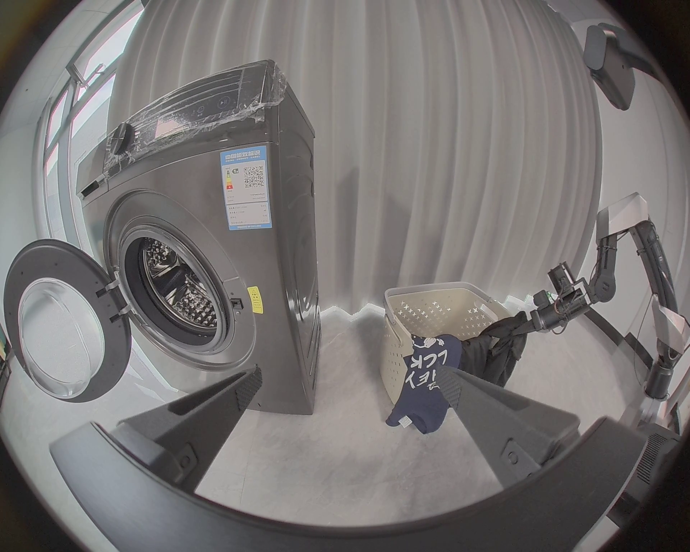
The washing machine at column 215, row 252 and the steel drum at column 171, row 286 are 378 mm apart.
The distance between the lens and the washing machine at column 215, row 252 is 266 mm.
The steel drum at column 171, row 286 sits 448 mm from the camera.
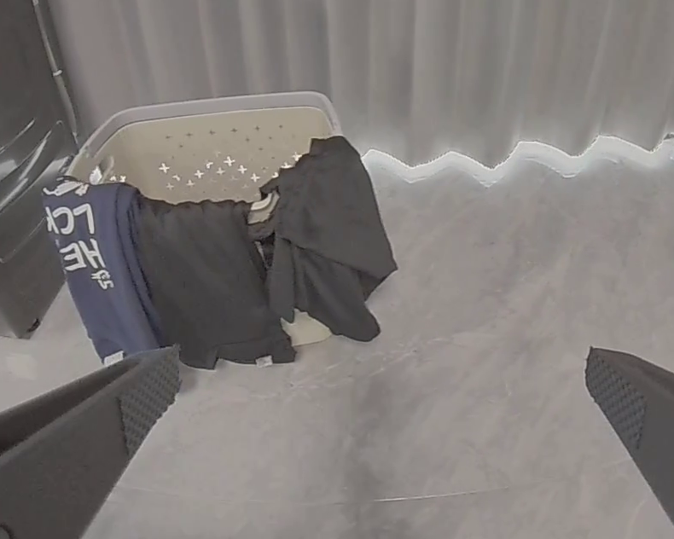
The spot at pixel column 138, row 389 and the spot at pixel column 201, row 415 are 658 mm apart.
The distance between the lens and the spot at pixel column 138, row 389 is 99 mm.
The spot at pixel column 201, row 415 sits 701 mm from the camera.
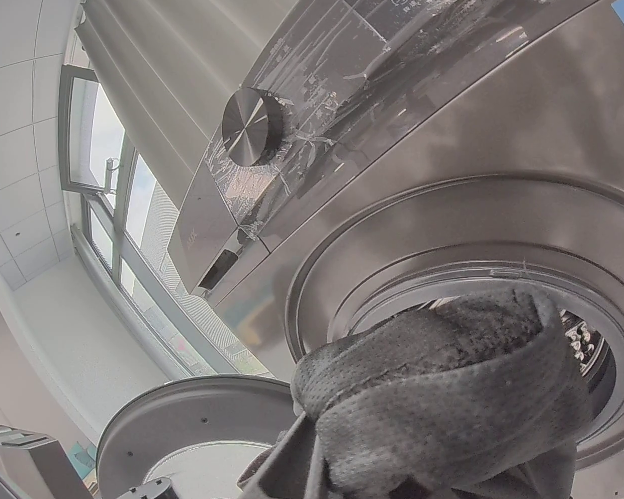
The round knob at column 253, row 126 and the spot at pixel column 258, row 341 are 299 mm apart.
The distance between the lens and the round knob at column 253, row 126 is 180 mm.
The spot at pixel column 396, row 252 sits 198 mm from the camera.
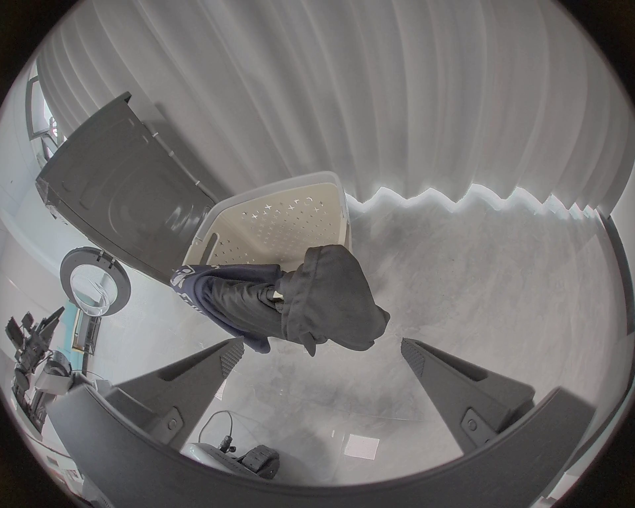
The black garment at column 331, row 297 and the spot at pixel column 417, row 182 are 618 mm apart.
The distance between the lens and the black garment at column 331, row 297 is 201 mm.
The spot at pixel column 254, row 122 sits 529 mm from the camera.
